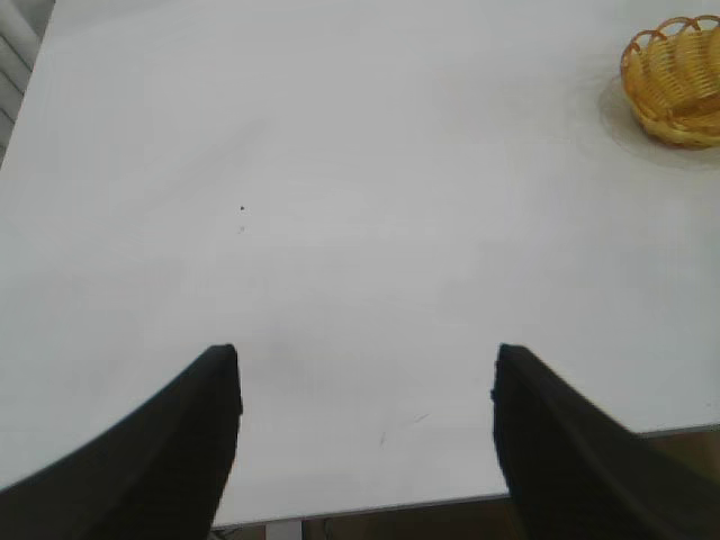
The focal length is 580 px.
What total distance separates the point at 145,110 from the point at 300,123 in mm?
137

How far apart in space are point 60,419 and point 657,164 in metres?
0.46

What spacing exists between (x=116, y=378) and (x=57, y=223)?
144 mm

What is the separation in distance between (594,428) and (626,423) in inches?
11.72

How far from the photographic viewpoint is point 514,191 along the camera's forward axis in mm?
445

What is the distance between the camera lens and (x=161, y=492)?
3.18 inches

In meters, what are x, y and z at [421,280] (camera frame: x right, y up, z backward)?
(0.038, -0.018, -0.408)

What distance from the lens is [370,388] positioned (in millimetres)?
368

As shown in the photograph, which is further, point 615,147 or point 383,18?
point 383,18

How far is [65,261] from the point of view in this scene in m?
0.43

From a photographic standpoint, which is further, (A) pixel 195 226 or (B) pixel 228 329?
(A) pixel 195 226

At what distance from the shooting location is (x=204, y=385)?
3.94 inches

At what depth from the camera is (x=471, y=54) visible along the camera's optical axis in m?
0.53

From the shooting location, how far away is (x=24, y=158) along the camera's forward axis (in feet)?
1.58

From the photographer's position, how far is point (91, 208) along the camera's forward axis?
0.45 meters

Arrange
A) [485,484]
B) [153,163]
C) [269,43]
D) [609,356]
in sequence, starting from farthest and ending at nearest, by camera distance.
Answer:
[269,43] > [153,163] > [609,356] > [485,484]

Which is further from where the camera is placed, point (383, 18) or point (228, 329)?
point (383, 18)

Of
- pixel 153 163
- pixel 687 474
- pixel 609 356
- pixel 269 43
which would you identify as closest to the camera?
pixel 687 474

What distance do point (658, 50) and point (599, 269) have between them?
190 mm

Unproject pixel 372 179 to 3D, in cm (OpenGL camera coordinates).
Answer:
(0.4, 5.9, -45.7)

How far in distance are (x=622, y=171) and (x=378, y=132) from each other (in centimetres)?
19.4

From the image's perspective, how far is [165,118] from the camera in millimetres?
499

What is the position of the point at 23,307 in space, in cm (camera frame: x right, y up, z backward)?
(-24.0, -3.7, -40.9)
